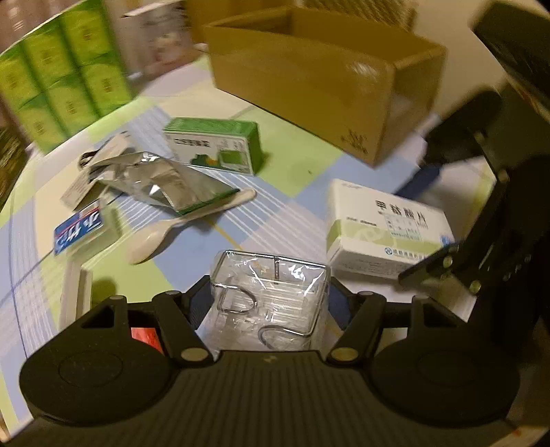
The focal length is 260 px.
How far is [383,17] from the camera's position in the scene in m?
0.56

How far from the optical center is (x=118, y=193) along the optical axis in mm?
289

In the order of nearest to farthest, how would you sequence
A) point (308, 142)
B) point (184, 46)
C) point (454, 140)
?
point (454, 140), point (308, 142), point (184, 46)

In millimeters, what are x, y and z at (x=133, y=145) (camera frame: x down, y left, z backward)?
(-113, 210, -345)

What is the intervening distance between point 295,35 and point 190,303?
22.30 inches

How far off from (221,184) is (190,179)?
1.39 inches

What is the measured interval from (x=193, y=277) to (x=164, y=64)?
1.747 ft

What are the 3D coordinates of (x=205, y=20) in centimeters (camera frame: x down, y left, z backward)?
(-61.8, 20.1, -60.5)

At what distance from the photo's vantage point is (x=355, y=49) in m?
0.38

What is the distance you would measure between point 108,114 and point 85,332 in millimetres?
532

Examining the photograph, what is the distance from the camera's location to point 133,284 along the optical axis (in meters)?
0.21

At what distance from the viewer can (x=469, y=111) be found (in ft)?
0.43

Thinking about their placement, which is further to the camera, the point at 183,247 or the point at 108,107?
the point at 108,107

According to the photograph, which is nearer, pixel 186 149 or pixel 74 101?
pixel 186 149

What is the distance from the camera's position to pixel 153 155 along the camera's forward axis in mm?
237

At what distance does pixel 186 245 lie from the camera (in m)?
0.24

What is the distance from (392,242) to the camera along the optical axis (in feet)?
0.54

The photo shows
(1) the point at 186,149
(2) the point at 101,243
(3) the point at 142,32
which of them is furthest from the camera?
(3) the point at 142,32

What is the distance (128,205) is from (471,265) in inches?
12.94

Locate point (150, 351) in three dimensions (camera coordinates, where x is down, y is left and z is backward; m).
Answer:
(0.036, 0.032, -0.057)

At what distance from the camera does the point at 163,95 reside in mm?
440

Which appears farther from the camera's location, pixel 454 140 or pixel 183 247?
pixel 183 247

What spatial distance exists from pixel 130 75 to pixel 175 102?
0.31m
